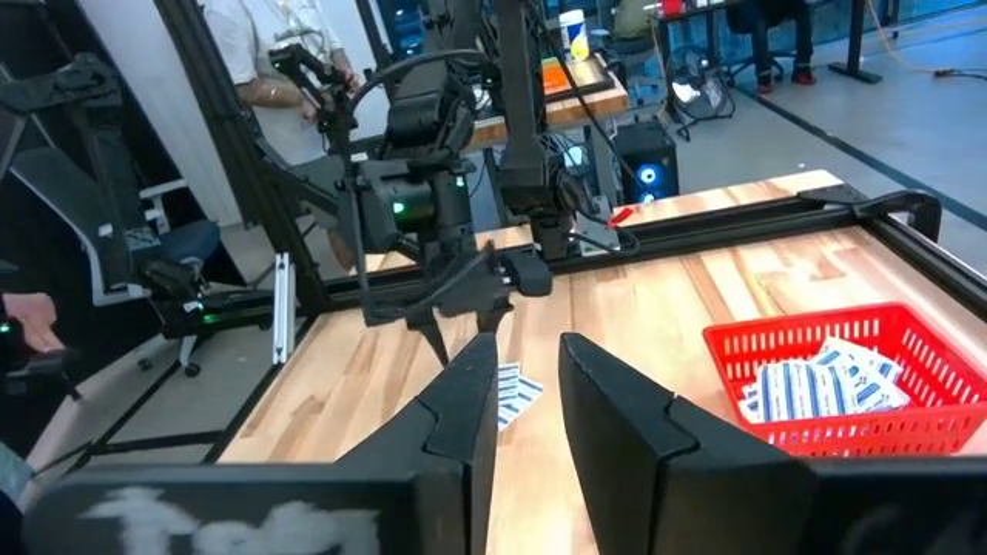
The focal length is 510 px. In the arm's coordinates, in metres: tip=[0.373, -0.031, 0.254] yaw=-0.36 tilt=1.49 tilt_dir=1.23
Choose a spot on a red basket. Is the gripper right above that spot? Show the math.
Red basket: at (927, 429)
Spot straight below the gripper: below the picture
Gap right in the picture ~ 0.214 m
Gap up in the picture ~ 0.151 m
Picture right, in the arm's axes = (cos(yaw), sin(yaw)) = (cos(-0.36), sin(-0.36)) = (0.936, -0.352)
Picture up, in the arm's axes = (-sin(yaw), cos(yaw)) = (0.352, 0.936)
Move = gap right * picture right + gap up * picture up = 0.214 * (0.936, -0.352) + 0.151 * (0.352, 0.936) = (0.253, 0.066) m
Goal = tip + move = (0.373, -0.031) + (0.253, 0.066) = (0.626, 0.035) m
Distance to move = sqrt(0.253**2 + 0.066**2) = 0.261 m
Lined up (within 0.02 m)? 0.261 >= 0.02, so no
